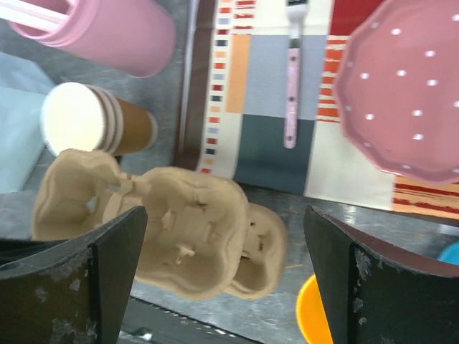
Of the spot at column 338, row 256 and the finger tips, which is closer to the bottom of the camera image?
The spot at column 338, row 256.
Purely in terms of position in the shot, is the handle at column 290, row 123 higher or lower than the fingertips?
Higher.
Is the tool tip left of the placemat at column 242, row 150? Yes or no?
Yes.
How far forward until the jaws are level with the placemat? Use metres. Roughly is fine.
0.18 meters.
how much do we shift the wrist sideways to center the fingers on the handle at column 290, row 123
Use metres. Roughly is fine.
0.08 meters to the right.
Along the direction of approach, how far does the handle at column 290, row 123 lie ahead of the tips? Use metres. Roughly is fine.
0.18 meters.
